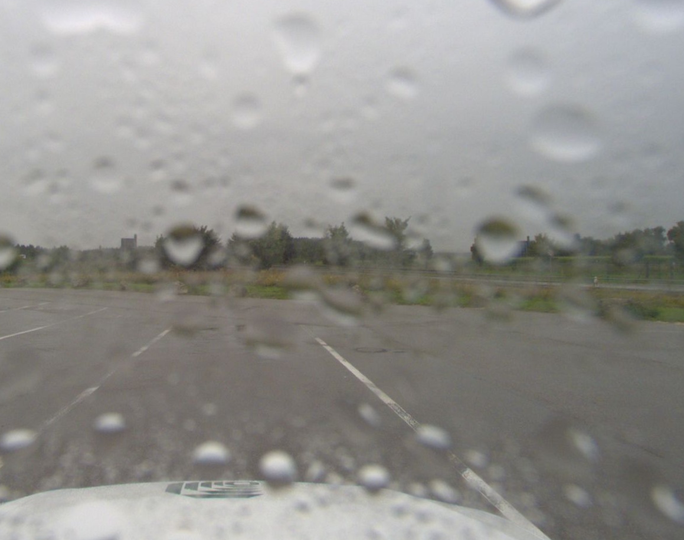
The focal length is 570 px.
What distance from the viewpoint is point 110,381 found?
7.25 meters

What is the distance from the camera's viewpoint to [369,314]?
1844 cm

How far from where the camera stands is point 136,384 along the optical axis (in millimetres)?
7152

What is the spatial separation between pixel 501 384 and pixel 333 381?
2080mm

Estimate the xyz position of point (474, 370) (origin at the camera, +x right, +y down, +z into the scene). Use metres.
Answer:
(1.78, 1.43, 8.95)

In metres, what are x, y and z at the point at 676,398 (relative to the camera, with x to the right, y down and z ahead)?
(3.48, 1.38, 7.32)

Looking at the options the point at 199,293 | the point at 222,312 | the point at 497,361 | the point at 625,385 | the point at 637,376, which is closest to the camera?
the point at 625,385

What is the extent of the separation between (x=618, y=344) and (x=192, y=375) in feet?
25.5

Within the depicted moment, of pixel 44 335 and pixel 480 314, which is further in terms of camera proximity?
pixel 480 314

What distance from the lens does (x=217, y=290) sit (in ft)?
96.3

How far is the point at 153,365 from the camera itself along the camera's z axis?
8.69 meters

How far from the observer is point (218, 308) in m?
21.0

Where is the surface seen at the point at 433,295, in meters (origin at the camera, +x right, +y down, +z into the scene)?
(3.24, 0.96, 23.65)

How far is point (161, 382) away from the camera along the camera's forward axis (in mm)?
7289

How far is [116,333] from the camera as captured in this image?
12978mm

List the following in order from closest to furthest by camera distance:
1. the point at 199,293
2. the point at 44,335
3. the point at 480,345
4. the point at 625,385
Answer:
1. the point at 625,385
2. the point at 480,345
3. the point at 44,335
4. the point at 199,293

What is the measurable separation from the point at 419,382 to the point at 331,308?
495 inches

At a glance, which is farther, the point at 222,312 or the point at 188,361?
the point at 222,312

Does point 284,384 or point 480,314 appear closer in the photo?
point 284,384

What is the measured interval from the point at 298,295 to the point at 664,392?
63.1 ft

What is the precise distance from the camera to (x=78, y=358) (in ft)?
29.8

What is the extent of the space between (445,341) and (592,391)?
4.77 m

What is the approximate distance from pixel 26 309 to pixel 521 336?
1708 cm
